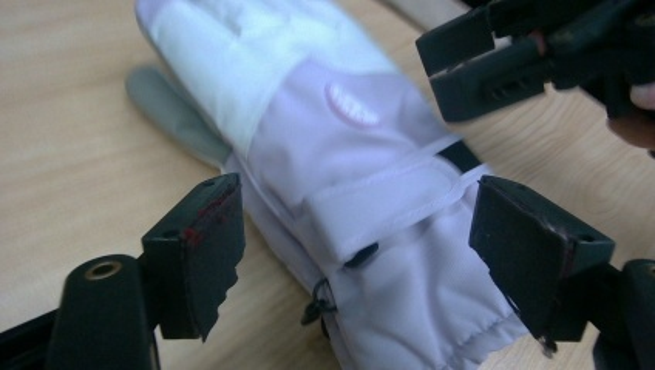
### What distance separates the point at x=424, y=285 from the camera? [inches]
4.8 in

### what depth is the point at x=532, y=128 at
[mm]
298 mm

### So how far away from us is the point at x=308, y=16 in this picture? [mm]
181 mm

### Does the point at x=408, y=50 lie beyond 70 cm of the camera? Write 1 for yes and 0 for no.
0

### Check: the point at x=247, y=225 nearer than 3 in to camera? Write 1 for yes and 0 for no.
0

